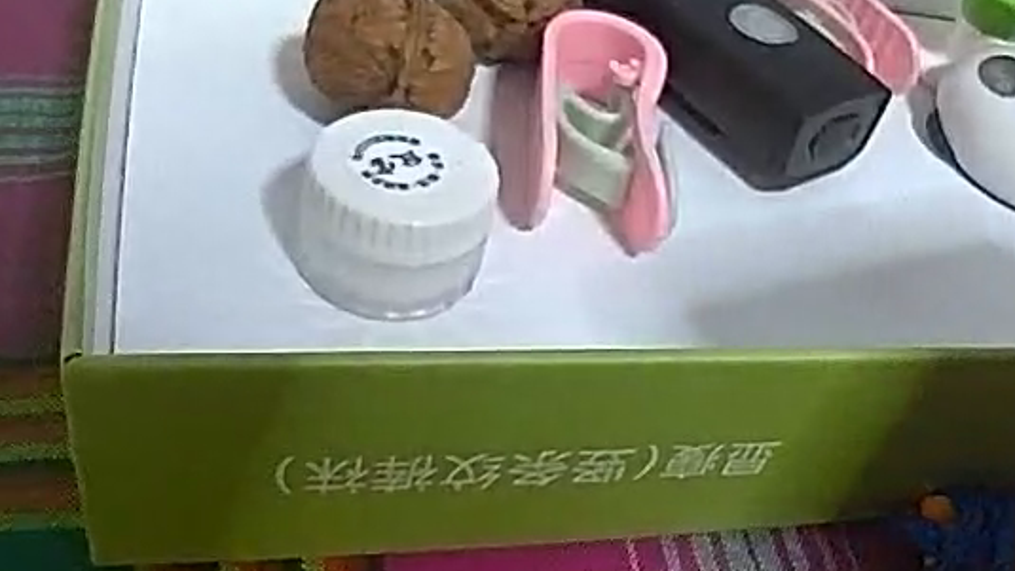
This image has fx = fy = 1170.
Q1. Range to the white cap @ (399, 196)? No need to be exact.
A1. Around 0.15 metres.

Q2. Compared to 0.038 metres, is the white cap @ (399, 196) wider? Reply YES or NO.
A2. NO

